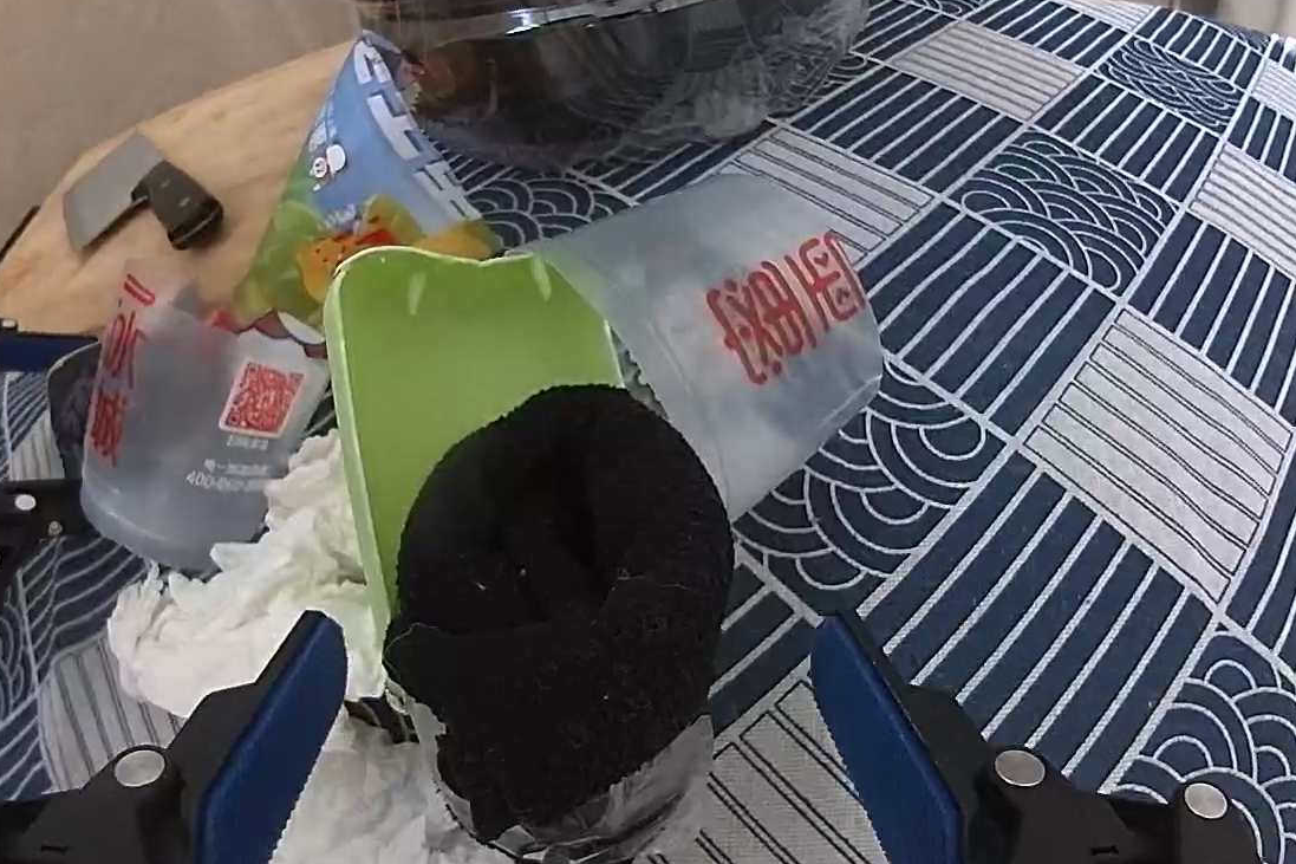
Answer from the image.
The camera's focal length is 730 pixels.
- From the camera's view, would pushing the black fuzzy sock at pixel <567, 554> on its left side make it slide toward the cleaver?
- No.
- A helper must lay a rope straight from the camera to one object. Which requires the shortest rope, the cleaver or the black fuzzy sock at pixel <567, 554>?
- The black fuzzy sock.
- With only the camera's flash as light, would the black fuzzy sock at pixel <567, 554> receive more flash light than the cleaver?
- Yes.
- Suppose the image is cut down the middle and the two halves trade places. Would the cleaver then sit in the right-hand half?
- Yes.
